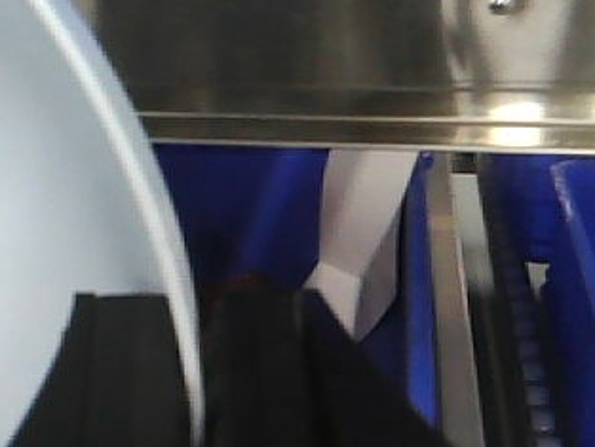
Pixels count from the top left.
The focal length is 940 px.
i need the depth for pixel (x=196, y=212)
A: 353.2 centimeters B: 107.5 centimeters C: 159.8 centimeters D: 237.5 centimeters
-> B
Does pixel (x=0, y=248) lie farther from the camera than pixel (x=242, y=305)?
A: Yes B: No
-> A
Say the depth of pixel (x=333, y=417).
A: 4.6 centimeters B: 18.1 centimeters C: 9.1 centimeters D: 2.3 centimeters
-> C
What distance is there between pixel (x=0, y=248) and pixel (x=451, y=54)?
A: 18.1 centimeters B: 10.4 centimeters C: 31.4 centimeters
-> C
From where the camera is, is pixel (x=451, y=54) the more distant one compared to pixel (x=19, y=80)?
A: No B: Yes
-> B
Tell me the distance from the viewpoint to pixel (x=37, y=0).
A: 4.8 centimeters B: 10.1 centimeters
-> B
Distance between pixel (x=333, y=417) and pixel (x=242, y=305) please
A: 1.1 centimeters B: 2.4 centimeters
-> B
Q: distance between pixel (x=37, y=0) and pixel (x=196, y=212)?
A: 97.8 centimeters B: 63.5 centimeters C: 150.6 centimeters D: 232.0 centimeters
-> A
